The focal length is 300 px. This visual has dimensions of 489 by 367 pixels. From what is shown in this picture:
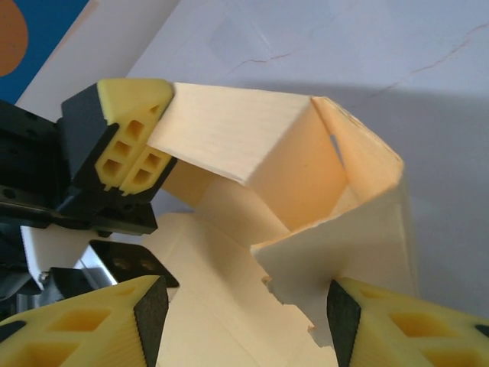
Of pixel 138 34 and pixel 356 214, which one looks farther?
pixel 138 34

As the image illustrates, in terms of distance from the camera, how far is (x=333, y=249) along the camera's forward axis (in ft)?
0.28

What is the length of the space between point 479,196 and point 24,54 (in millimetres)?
747

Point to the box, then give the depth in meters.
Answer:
[344,253], 0.086 meters

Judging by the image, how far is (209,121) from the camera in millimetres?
125

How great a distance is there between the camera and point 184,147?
0.13 m

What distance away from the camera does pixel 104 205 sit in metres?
0.17

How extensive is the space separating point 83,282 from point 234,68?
0.944ft

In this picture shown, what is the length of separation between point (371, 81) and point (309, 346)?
177 millimetres

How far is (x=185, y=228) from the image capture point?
0.890 ft

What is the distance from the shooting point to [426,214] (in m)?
0.15

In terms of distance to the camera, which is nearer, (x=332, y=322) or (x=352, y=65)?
(x=332, y=322)

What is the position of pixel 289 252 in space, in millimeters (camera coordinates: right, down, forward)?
(13, 19, 82)

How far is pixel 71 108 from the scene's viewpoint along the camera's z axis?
0.17 metres

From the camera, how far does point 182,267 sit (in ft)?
0.81

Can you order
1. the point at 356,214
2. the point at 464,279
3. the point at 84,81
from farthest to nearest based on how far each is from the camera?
1. the point at 84,81
2. the point at 464,279
3. the point at 356,214

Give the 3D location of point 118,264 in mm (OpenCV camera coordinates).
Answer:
(-62, 40, 150)

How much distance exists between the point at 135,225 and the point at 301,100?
14.8 cm
